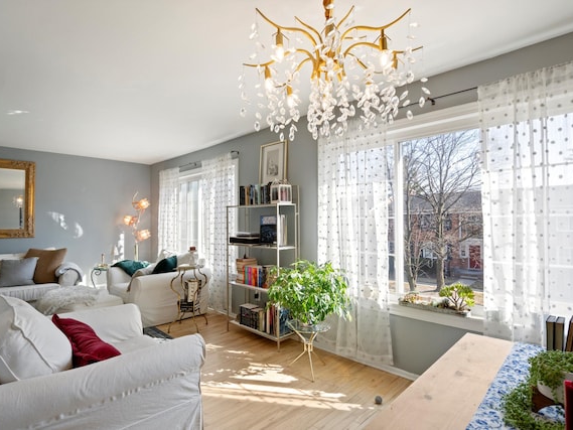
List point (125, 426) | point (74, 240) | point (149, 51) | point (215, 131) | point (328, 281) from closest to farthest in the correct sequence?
point (125, 426)
point (149, 51)
point (328, 281)
point (215, 131)
point (74, 240)

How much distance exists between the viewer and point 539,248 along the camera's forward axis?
2.09 meters

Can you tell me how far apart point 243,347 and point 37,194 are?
14.3ft

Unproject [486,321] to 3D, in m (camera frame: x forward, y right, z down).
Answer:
(2.30, 1.44, 0.77)

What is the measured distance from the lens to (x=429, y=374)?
138 centimetres

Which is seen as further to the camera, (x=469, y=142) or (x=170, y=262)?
(x=170, y=262)

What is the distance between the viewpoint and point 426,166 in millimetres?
2812

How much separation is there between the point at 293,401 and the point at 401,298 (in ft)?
4.10

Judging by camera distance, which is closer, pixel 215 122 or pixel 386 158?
pixel 386 158

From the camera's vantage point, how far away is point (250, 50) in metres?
2.26

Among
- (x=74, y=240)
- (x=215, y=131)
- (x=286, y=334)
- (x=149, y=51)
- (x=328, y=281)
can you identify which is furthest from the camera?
(x=74, y=240)

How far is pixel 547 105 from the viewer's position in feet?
6.83

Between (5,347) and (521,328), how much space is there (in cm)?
289

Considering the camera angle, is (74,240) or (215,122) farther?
(74,240)

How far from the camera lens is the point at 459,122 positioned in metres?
2.56

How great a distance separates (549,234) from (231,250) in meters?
3.43

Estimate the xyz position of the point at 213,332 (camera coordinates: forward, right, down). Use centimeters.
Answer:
(382, -89, 144)

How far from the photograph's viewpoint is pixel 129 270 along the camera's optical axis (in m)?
4.64

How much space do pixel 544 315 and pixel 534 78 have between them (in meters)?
1.56

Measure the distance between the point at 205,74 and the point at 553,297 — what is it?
9.73 ft

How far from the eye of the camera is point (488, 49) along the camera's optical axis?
2.27 metres

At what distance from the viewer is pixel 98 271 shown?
534 centimetres

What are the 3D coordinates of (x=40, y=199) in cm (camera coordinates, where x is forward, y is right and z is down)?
(505, -406, -25)
